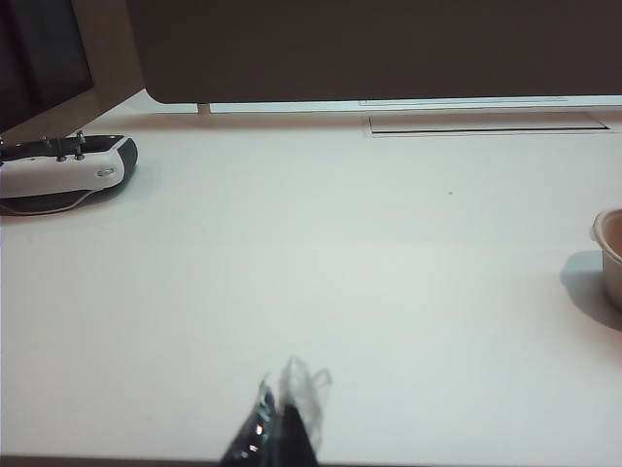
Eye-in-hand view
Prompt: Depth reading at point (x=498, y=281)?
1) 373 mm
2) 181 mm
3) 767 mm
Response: 1) 373 mm

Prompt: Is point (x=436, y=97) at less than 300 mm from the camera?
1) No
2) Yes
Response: 1) No

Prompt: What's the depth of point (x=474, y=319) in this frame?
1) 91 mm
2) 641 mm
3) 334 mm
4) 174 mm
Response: 3) 334 mm

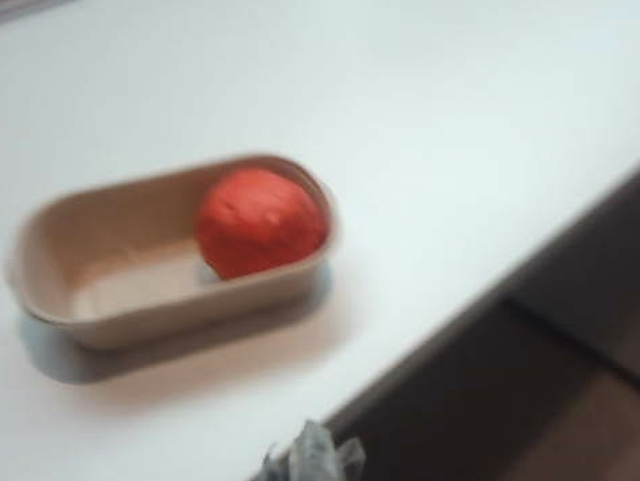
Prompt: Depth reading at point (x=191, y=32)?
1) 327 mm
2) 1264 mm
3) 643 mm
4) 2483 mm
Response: 3) 643 mm

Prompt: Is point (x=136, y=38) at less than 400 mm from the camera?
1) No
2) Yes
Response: 1) No

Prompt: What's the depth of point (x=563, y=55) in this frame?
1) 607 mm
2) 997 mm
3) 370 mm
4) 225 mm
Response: 1) 607 mm

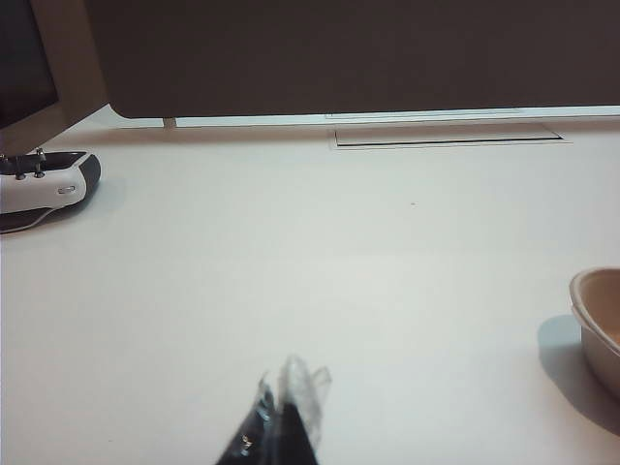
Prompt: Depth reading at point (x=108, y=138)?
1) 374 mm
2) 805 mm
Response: 2) 805 mm

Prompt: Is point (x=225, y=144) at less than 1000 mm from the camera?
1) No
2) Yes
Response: 2) Yes

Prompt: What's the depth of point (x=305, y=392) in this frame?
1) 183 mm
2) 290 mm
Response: 2) 290 mm

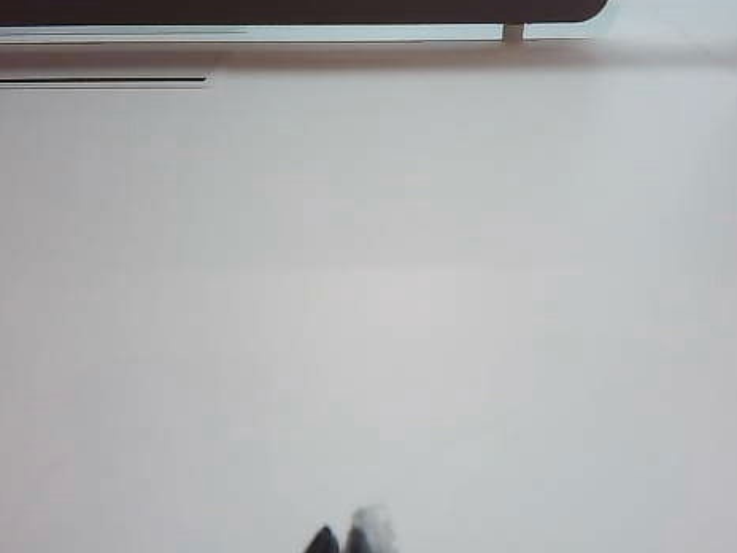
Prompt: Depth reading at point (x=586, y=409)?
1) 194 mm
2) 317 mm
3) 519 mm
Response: 2) 317 mm

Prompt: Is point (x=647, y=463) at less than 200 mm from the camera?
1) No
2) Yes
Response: 1) No

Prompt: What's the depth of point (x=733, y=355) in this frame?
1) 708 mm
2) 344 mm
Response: 2) 344 mm

